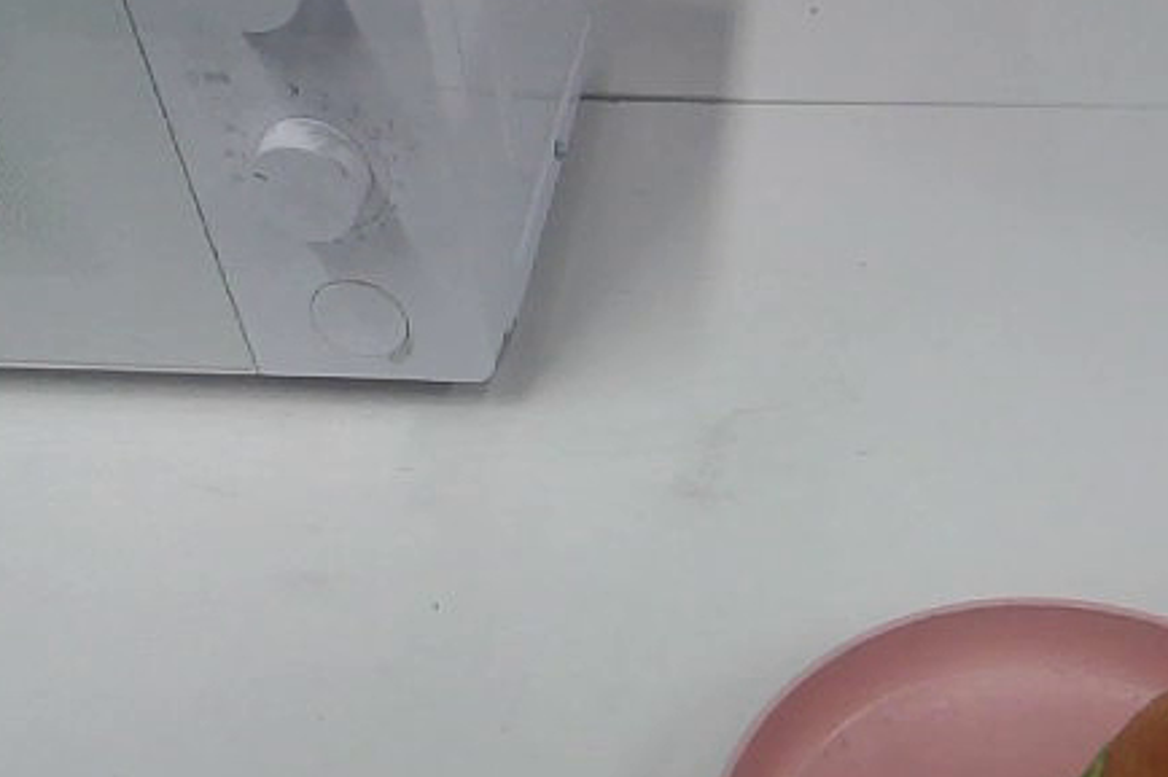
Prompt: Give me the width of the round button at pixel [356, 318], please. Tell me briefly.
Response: The physical width of the round button at pixel [356, 318] comes out to 36mm.

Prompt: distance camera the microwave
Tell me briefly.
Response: Along the camera's viewing axis, the microwave is 466mm out.

